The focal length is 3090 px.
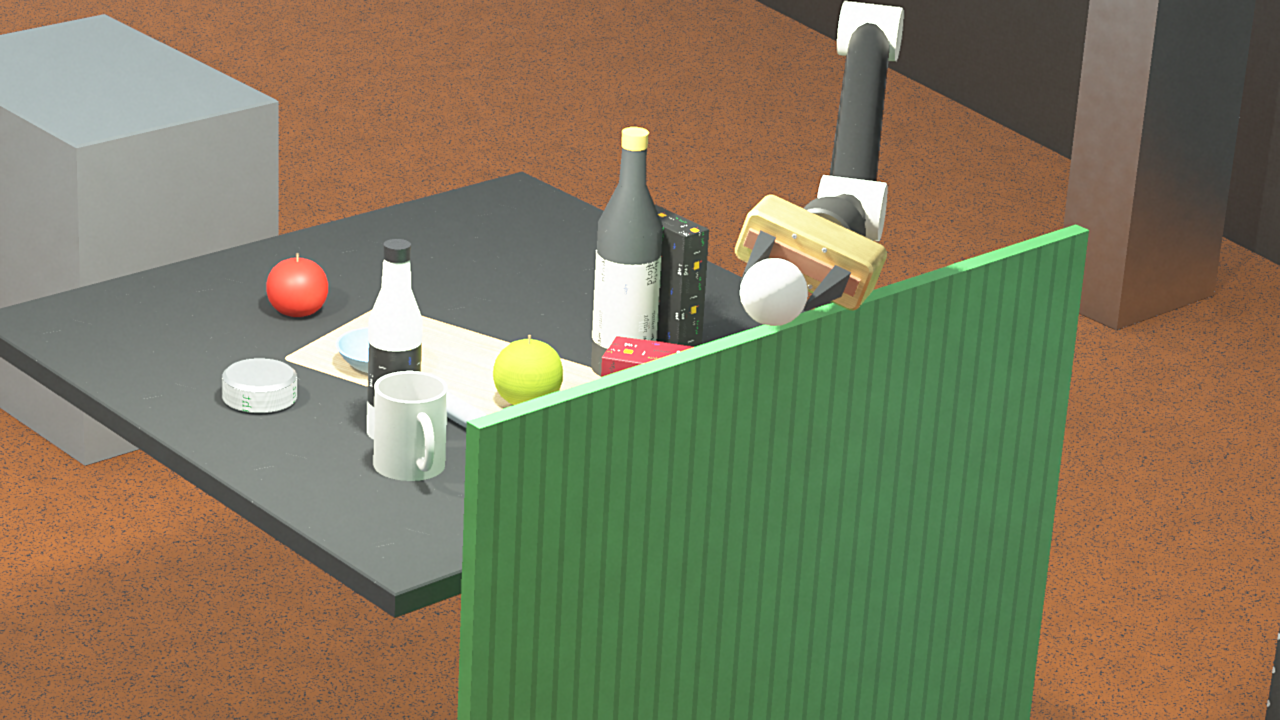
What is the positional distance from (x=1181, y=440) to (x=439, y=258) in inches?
80.52

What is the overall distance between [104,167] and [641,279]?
67.62 inches

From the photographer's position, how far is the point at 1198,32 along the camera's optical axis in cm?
584.3

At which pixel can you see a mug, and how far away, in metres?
[410, 426], 3.372 metres

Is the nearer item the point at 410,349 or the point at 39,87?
the point at 410,349

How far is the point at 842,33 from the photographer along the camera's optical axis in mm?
3592

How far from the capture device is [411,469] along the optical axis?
133.64 inches

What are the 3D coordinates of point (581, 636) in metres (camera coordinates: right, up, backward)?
(-0.060, -0.284, -3.169)

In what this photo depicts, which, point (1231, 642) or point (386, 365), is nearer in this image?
point (386, 365)

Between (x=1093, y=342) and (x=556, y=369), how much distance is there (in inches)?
101.90

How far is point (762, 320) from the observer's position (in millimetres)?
3063

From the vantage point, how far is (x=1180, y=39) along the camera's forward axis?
581.3 cm

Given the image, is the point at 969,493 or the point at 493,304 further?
the point at 493,304

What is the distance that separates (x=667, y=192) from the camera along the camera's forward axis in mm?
6552

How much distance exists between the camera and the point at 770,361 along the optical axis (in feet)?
10.553

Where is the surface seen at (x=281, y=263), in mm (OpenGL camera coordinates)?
(-437, 118, -3766)

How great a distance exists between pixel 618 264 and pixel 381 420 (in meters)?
0.380

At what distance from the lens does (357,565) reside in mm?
3219
